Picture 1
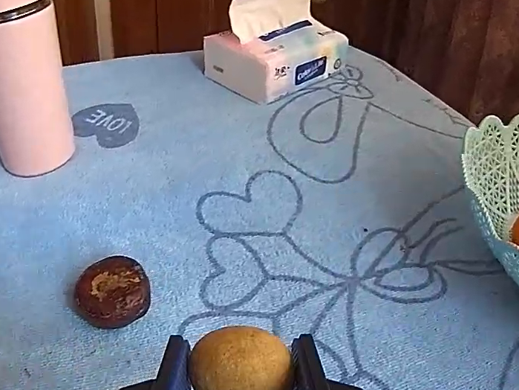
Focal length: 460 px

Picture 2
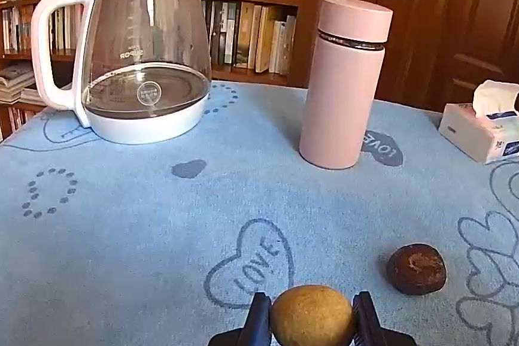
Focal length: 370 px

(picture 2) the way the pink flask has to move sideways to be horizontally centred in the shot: left.
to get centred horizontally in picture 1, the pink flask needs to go right.
